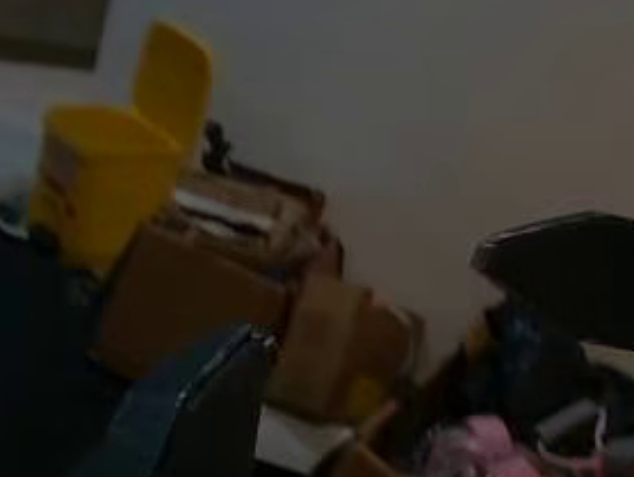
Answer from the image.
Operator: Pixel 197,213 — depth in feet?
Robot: 4.1 ft.
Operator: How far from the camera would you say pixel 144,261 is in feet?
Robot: 4.1 ft.
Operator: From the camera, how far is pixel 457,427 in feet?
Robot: 3.1 ft.
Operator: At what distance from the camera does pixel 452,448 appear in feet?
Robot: 3.0 ft.
